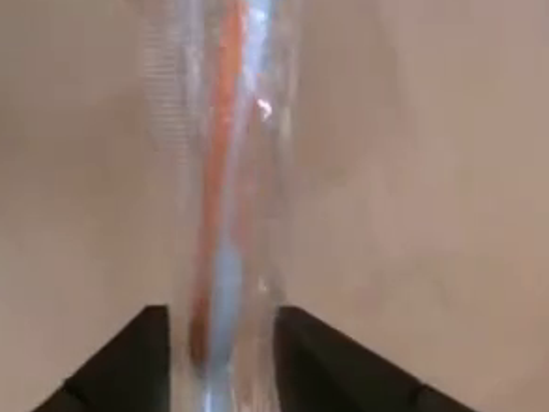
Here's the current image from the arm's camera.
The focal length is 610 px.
Q: Next: depth of the spot at (21, 272) minus depth of the spot at (147, 364).
A: The spot at (21, 272) sits 0.048 metres further back.
Q: Taking 0.3 metres as the threshold, is the spot at (87, 278) beyond it from the camera? Yes or no?
A: no
Q: Where along the depth axis is the spot at (461, 88), counting from the camera?
A: Roughly 0.152 metres from the viewpoint.
Q: Depth to the spot at (373, 4), please.
A: About 0.132 metres from the camera.
Q: please estimate depth for the spot at (531, 311)
A: The camera is 0.206 metres from the spot at (531, 311).
Q: What's the depth of the spot at (17, 51) in this frame?
A: Somewhere near 0.105 metres.
